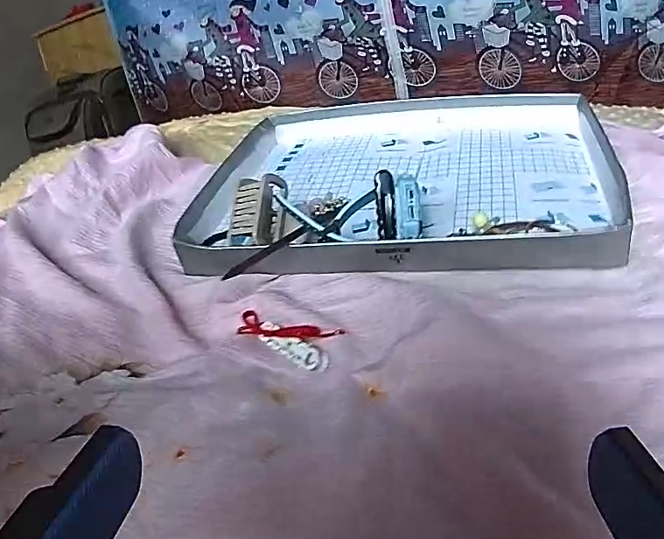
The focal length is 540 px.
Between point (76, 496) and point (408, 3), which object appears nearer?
point (76, 496)

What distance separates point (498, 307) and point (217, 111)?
1171 mm

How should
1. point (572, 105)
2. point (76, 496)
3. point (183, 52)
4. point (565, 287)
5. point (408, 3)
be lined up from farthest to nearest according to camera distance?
point (183, 52) → point (408, 3) → point (572, 105) → point (565, 287) → point (76, 496)

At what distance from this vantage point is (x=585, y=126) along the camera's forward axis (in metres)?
0.465

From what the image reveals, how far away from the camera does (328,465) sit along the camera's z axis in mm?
232

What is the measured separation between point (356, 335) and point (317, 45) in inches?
38.70

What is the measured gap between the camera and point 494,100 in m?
0.517

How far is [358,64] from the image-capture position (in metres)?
1.143

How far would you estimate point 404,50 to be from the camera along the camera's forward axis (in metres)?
1.088

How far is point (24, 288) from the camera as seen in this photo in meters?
0.410

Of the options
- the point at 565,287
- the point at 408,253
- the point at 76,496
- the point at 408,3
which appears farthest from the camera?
the point at 408,3

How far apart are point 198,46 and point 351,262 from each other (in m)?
1.071

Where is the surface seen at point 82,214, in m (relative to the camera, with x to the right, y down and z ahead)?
(-0.249, -0.055, 0.495)

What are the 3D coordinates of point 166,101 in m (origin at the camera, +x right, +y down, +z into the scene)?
(-0.452, -0.456, 1.366)

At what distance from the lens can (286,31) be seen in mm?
1143

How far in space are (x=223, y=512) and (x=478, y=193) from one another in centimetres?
32.1

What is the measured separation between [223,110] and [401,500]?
49.43 inches

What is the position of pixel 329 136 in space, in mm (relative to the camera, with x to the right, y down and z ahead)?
(-4, -146, 582)

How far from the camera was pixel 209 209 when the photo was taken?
48.0 centimetres

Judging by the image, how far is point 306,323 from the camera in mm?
341

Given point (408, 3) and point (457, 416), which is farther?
point (408, 3)

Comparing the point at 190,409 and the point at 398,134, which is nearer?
the point at 190,409

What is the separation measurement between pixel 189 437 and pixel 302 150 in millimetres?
390
